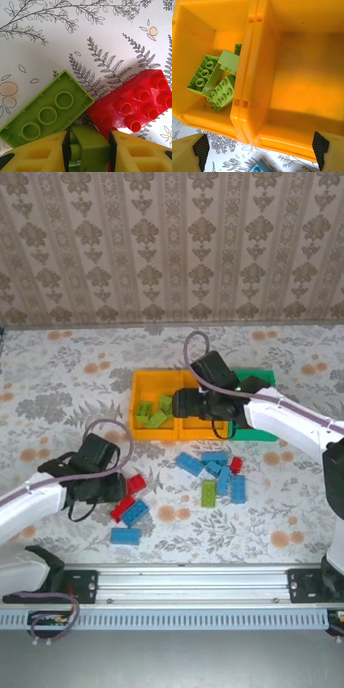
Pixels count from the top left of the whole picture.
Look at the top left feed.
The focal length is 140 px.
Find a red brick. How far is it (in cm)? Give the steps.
Location: (135, 102)
Opposite edges: (98, 128), (167, 83)
Size in the image = √((167 − 98)² + (128 − 83)²) = 82 px
Physical size ≈ 6.2 cm
Depth = focal length × physical size ÷ size in the image = 140 × 6.2 ÷ 82 = 10.6 cm
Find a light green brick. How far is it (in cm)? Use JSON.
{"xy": [89, 145], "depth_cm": 7.9}
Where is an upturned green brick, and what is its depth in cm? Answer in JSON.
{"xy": [46, 111], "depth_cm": 10.0}
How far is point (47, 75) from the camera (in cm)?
10.6
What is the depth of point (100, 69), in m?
0.114
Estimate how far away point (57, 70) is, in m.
0.108
